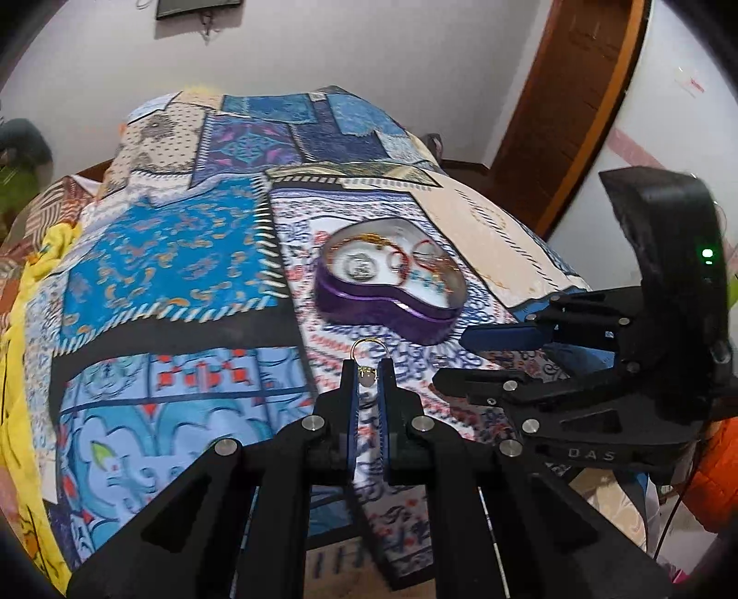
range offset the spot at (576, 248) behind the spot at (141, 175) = 66 cm
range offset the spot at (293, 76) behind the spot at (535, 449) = 96 cm
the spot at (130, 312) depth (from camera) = 14 cm
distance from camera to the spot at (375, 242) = 21 cm
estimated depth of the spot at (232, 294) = 18 cm
